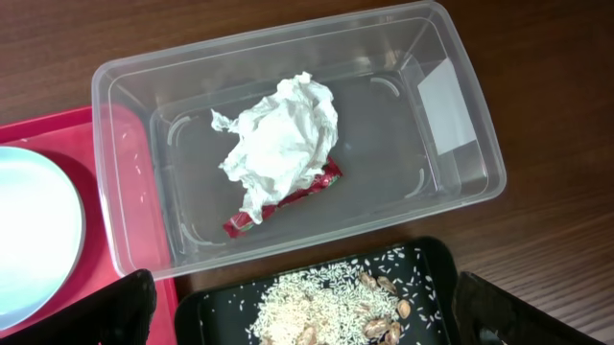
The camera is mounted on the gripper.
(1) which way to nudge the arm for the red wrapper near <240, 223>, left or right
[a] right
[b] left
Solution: b
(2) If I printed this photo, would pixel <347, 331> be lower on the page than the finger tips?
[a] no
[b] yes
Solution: b
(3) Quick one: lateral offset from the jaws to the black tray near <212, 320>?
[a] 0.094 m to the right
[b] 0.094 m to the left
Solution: b
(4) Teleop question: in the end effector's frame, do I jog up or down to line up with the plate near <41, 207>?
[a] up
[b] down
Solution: b
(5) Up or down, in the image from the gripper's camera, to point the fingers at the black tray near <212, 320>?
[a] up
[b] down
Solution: b
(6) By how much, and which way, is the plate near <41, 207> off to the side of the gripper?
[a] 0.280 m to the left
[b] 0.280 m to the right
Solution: a
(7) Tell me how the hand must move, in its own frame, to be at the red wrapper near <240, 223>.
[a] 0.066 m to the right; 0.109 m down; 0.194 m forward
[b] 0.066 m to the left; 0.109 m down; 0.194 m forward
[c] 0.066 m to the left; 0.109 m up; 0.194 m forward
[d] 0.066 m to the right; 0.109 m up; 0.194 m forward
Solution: b
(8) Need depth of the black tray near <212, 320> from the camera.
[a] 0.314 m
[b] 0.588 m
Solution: a
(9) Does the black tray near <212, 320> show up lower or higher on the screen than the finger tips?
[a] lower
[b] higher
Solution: a
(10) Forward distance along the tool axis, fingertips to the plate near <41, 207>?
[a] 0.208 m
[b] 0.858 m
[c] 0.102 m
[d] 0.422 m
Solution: a
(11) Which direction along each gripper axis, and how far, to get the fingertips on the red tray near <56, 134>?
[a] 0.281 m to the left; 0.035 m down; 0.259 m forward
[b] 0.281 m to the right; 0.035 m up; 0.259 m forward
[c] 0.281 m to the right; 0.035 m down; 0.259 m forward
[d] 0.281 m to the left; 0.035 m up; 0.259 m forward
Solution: a
